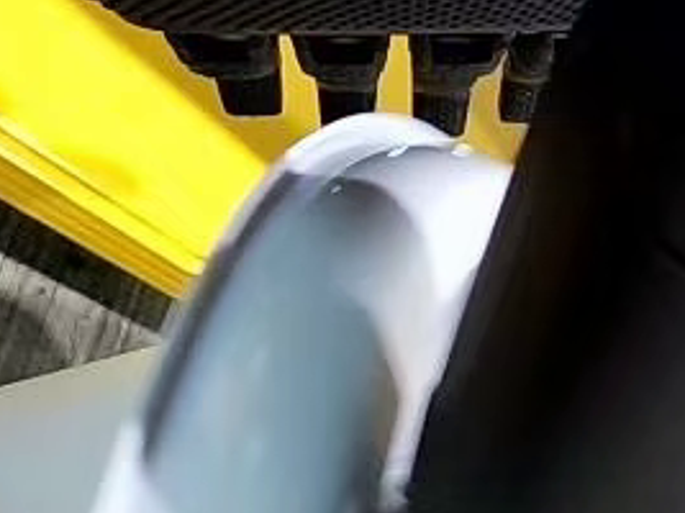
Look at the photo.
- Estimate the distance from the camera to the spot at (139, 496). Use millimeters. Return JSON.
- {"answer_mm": 88}
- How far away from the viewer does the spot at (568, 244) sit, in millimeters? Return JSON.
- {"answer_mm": 60}
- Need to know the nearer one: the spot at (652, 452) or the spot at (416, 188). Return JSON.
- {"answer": "spot at (652, 452)"}
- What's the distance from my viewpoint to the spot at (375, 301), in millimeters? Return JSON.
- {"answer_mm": 96}
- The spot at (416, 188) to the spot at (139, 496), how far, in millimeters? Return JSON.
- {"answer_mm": 49}
